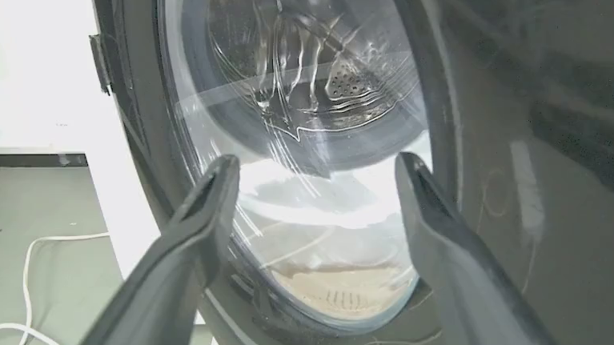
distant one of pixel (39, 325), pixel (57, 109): pixel (57, 109)
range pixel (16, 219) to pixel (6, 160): 30 centimeters
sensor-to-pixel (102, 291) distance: 76 centimeters
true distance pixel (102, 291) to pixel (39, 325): 11 centimeters
